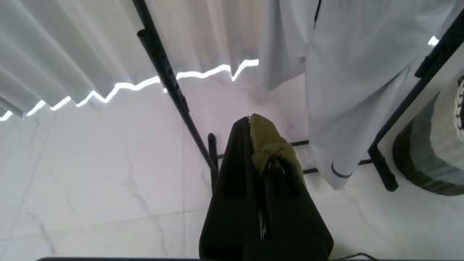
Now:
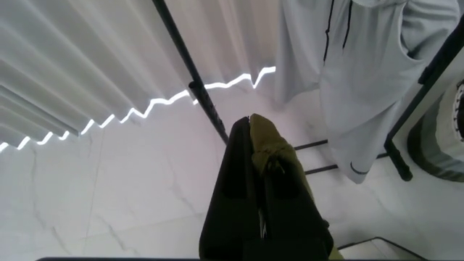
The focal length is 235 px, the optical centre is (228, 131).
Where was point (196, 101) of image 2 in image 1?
[166, 89]
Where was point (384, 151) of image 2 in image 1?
[368, 157]
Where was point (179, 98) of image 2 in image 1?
[149, 84]
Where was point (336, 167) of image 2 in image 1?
[316, 170]
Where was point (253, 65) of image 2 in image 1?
[233, 54]
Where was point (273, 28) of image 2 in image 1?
[258, 15]
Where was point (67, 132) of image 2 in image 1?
[9, 112]
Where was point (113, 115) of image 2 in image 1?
[69, 97]
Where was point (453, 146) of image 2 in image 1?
[452, 148]
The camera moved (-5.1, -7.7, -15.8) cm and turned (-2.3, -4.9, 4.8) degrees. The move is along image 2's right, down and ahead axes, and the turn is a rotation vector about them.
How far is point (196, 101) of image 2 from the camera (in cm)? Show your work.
In image 1: (166, 89)
Lens distortion: small
Without the rotation = (166, 89) rotated by (2.3, 4.9, -4.8) degrees = (183, 85)
Parallax in y = 85 - 101 = -16 px
Pixels from centre = 85 - 131 = -46 px
Depth = (focal length * move down - pixels from centre * move ahead) / parallax = (235 * (-7.7) - (-46) * (-15.8)) / (-16) = (-1809.5 - 726.8) / (-16) = -2536.3 / (-16) = 158.5 cm
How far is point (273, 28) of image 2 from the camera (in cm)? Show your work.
In image 1: (258, 15)
Lens distortion: small
Without the rotation = (258, 15) rotated by (2.3, 4.9, -4.8) degrees = (269, -2)
Parallax in y = -2 - 28 = -30 px
Pixels from centre = -2 - 131 = -133 px
Depth = (focal length * move down - pixels from centre * move ahead) / parallax = (235 * (-7.7) - (-133) * (-15.8)) / (-30) = (-1809.5 - 2101.4) / (-30) = -3910.9 / (-30) = 130.4 cm
